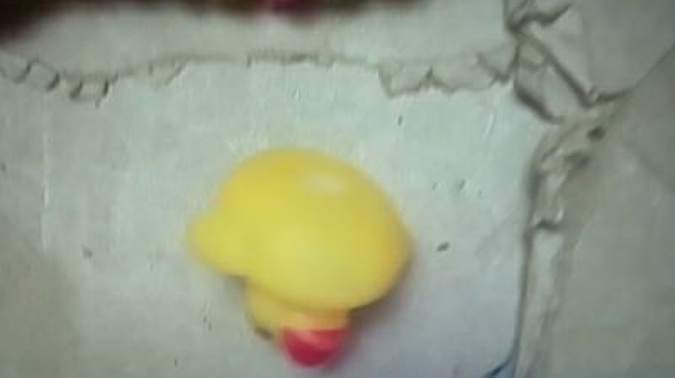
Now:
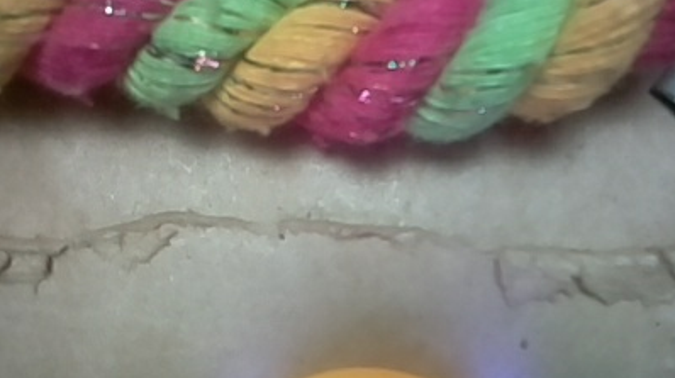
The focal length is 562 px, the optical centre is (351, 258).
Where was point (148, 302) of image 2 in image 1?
[168, 106]
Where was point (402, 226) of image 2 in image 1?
[322, 52]
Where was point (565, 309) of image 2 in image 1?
[424, 96]
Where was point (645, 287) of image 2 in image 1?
[472, 77]
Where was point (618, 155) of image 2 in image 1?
[453, 3]
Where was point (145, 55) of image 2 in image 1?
out of view
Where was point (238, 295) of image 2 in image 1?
[223, 99]
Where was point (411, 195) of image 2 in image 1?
[327, 34]
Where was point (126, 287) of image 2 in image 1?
[154, 98]
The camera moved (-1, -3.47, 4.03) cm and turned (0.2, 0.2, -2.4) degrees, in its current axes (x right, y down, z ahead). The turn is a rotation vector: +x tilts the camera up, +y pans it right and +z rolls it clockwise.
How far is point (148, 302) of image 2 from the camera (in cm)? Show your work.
In image 1: (168, 106)
Lens distortion: small
Without the rotation = (168, 106) rotated by (-0.2, -0.2, 2.4) degrees = (172, 100)
Parallax in y = 100 - 302 = -202 px
Pixels from centre = 100 - 258 = -158 px
Depth = (focal length · move down - pixels from centre · move ahead) / parallax = (562 · (-3.47) - (-158) · 4.03) / (-202) = (-1950.14 - (-636.74)) / (-202) = -1313.4 / (-202) = 6.5 cm
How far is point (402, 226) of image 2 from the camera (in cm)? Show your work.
In image 1: (322, 52)
Lens distortion: small
Without the rotation = (322, 52) rotated by (-0.2, -0.2, 2.4) degrees = (329, 53)
Parallax in y = 53 - 226 = -173 px
Pixels from centre = 53 - 258 = -205 px
Depth = (focal length · move down - pixels from centre · move ahead) / parallax = (562 · (-3.47) - (-205) · 4.03) / (-173) = (-1950.14 - (-826.15)) / (-173) = -1123.99 / (-173) = 6.5 cm
